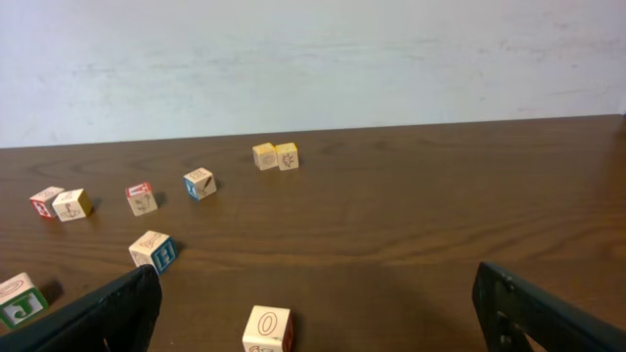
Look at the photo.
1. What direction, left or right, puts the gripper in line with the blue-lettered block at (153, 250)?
left
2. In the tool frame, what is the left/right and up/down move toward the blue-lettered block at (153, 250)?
15.7 cm to the left and 12.7 cm down
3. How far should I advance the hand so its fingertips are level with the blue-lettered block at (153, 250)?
approx. 18.0 cm
